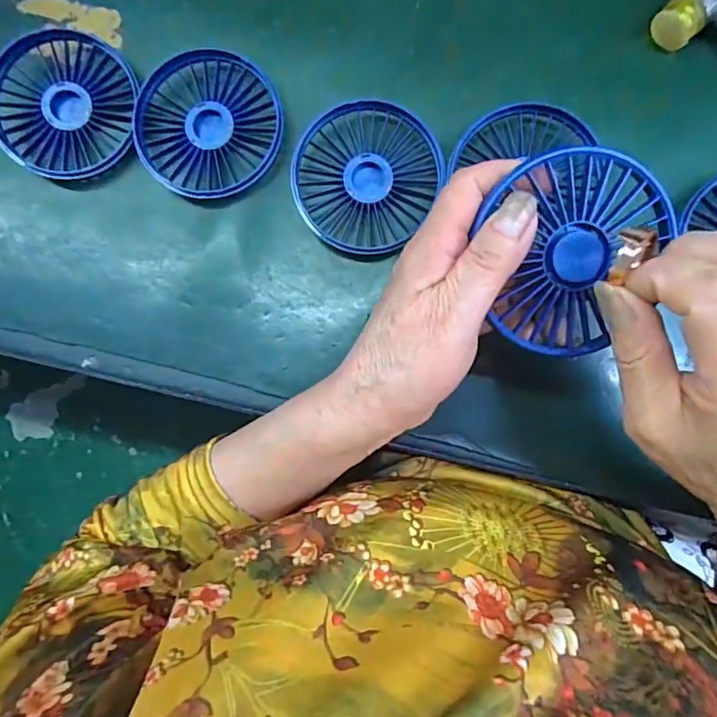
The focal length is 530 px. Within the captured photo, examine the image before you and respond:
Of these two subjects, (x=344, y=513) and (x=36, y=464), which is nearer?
(x=344, y=513)

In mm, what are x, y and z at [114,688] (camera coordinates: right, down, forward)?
(-86, 117, 186)

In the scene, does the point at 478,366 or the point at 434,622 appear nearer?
the point at 434,622

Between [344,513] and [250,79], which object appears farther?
[250,79]

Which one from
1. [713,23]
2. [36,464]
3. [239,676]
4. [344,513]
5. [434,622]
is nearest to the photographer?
[239,676]

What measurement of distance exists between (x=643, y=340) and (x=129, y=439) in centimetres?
101.6

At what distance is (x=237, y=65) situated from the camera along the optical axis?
1.055 feet

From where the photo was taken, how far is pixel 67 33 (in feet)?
1.060

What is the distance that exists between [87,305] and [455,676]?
29.1cm

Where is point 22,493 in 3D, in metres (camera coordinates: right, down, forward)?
(-0.658, 0.263, 1.026)

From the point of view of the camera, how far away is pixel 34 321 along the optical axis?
0.331 meters

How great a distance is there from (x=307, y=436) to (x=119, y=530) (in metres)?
0.125

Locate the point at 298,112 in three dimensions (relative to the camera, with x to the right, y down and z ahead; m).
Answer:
(-0.038, -0.155, 0.332)

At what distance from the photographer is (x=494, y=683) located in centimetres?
17.5

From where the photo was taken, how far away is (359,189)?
12.25 inches

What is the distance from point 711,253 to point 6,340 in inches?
14.80

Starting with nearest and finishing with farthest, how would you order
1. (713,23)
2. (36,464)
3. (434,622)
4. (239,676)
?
(239,676) < (434,622) < (713,23) < (36,464)

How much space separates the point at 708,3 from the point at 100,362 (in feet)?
1.349

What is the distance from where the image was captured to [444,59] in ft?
1.084

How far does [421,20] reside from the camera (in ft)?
1.078

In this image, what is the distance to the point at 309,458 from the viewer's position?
0.816 ft

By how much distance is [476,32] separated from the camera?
33.0 centimetres

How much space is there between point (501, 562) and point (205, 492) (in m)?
0.147
